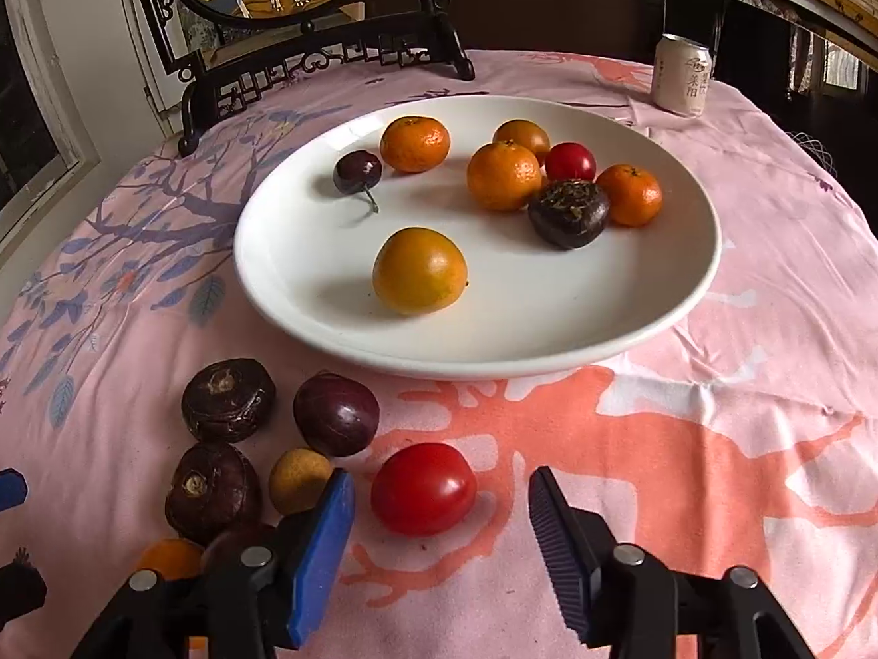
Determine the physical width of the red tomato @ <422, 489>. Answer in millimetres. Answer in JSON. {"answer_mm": 33}
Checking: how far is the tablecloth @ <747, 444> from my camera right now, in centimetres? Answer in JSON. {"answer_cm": 12.8}
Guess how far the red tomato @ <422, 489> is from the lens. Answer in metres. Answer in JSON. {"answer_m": 0.115}
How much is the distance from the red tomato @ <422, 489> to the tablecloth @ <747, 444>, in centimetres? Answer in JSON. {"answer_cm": 12.7}
